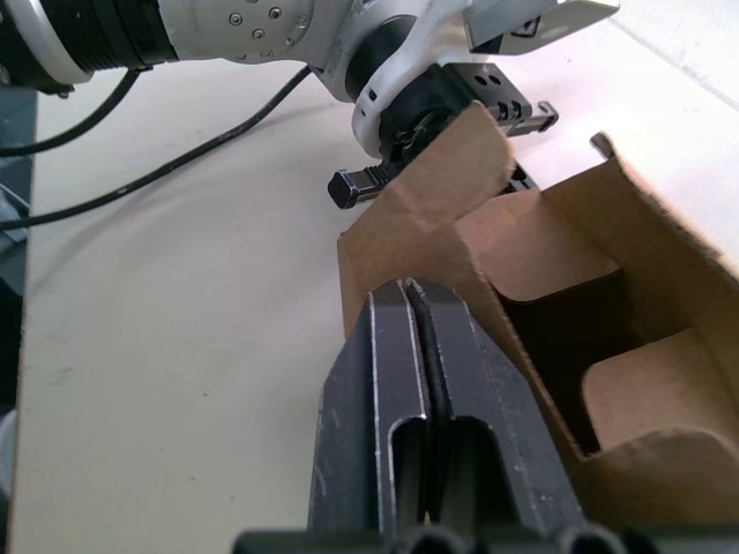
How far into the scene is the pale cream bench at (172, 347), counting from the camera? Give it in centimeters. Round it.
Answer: 20 centimeters
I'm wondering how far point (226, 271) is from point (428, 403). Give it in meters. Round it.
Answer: 0.18 meters
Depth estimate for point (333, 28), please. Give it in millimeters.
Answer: 196 millimeters
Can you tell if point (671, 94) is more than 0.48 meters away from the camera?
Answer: no
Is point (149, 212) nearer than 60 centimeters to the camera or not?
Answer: yes
